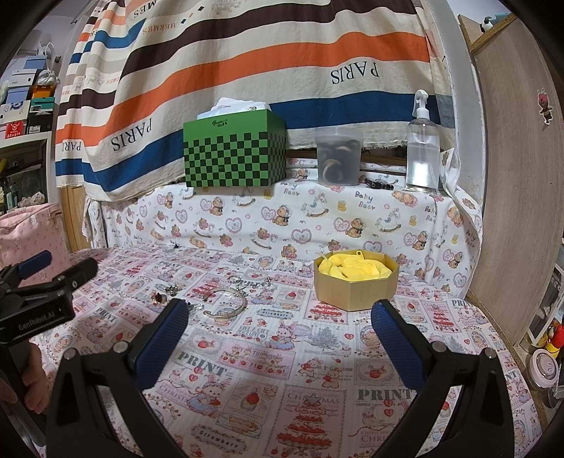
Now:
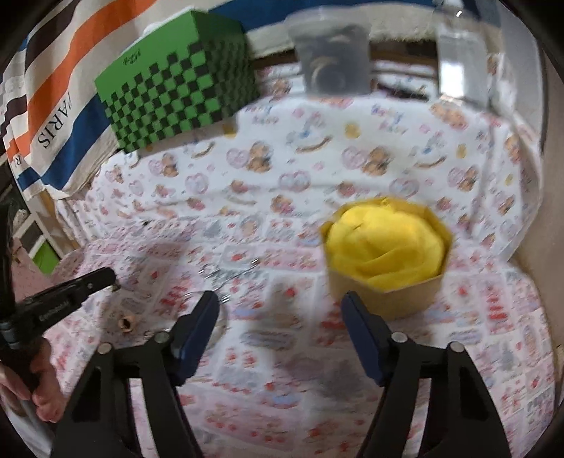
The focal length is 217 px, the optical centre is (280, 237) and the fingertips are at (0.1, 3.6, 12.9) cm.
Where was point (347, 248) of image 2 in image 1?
[331, 273]
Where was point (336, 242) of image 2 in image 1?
[324, 268]
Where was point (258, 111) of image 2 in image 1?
[288, 186]
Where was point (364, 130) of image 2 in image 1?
[349, 206]
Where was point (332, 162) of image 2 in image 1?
[327, 226]
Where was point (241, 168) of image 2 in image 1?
[269, 220]
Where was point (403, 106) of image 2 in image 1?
[374, 192]
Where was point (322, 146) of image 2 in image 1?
[322, 215]
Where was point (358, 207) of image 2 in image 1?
[340, 254]
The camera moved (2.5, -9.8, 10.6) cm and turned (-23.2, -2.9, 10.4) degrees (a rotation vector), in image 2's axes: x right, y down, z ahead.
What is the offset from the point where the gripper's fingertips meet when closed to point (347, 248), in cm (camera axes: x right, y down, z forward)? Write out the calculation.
Match in image 1: (331, 273)
Lens distortion: small
Without the rotation = (331, 273) rotated by (23.2, 2.9, -10.4) degrees = (342, 173)
Shift in y = 173 - 248 = -75 px
Pixels from centre = 173 - 237 = -64 px
Depth = (focal length * move down - pixels from centre * move ahead) / shift = (217 * (-9.8) - (-64) * 10.6) / (-75) = (-2126.6 - (-678.4)) / (-75) = -1448.2 / (-75) = 19.3 cm
Right of the camera ≈ 6.2 cm
Down from the camera ≈ 1.0 cm
From the fingertips = (right, down, depth) - fingertips = (6.2, 1.0, 19.3) - (0.1, 3.6, 12.9) = (6.1, -2.6, 6.4) cm
Between the fingers? no
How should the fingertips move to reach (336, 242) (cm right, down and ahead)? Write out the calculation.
Match in image 1: (324, 268)
Lens distortion: small
Without the rotation = (324, 268) rotated by (23.2, 2.9, -10.4) degrees = (334, 169)
Shift in y = 169 - 242 = -73 px
Pixels from centre = 169 - 237 = -68 px
Depth = (focal length * move down - pixels from centre * move ahead) / shift = (217 * (-9.8) - (-68) * 10.6) / (-73) = (-2126.6 - (-720.8)) / (-73) = -1405.8 / (-73) = 19.3 cm
Right of the camera = (x - centre x) * depth / focal length = (336 - 280) * 19.3 / 217 = 5.0 cm
Down from the camera = (y - centre y) * depth / focal length = (242 - 237) * 19.3 / 217 = 0.4 cm
From the fingertips = (right, down, depth) - fingertips = (5.0, 0.4, 19.3) - (0.1, 3.6, 12.9) = (4.9, -3.2, 6.4) cm
Between the fingers? no
